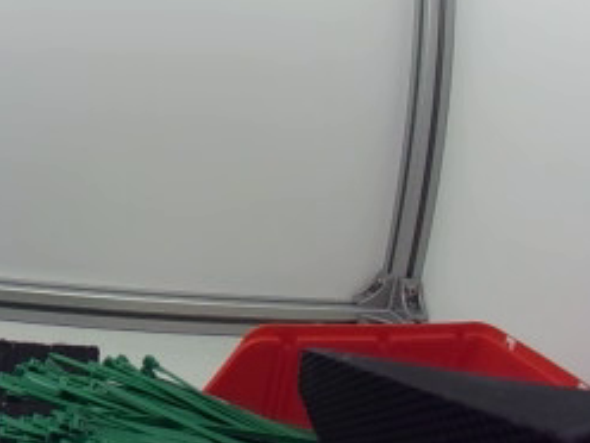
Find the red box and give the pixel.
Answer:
(403,356)

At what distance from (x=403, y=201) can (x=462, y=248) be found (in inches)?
4.11

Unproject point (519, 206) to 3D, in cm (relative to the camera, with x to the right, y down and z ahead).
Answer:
(23.6, -1.5, 52.7)

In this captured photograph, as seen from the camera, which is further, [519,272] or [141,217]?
[141,217]

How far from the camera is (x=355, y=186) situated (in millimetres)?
683

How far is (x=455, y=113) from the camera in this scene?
638 millimetres

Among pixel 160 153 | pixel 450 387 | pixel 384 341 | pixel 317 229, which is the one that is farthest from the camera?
pixel 317 229

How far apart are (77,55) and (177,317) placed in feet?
1.046

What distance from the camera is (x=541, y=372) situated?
328 mm

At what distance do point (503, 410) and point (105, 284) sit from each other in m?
0.601

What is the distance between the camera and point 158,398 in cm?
29.1

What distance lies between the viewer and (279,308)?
0.638 metres

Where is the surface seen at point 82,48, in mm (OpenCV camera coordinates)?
(-228, -195, 545)

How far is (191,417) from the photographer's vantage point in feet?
0.956

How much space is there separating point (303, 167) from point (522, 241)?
0.904 ft

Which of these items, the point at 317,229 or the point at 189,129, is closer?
the point at 189,129

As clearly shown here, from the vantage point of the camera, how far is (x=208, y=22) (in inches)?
23.04

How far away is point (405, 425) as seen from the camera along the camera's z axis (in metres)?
0.073
